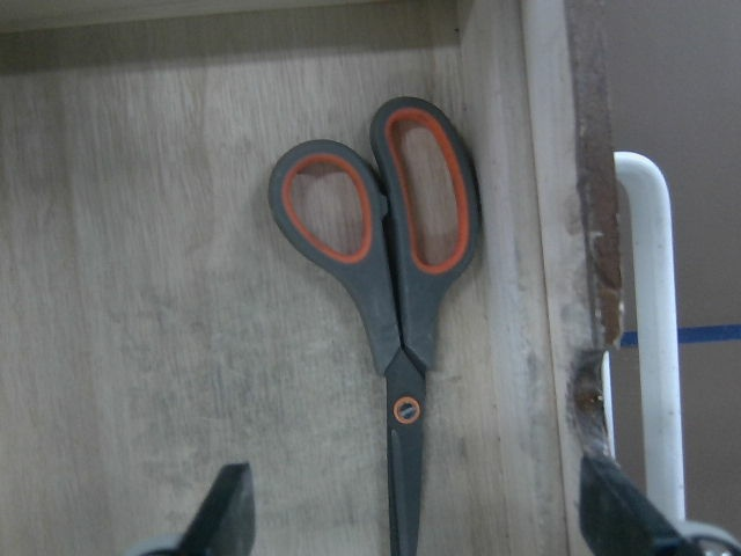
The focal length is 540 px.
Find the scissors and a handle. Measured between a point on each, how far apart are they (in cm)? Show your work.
Scissors: at (397, 289), depth ≈ 20.7 cm
Handle: at (423, 283), depth ≈ 20.6 cm
Gap in the image plane ≈ 1.0 cm
Depth gap = 20.7 - 20.6 = 0.1 cm
Distance = √(gap in the image plane² + depth gap²) = √(1.0² + 0.1²) = 1.0 cm
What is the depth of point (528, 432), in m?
0.193
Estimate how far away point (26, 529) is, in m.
0.207
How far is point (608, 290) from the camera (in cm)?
15.4
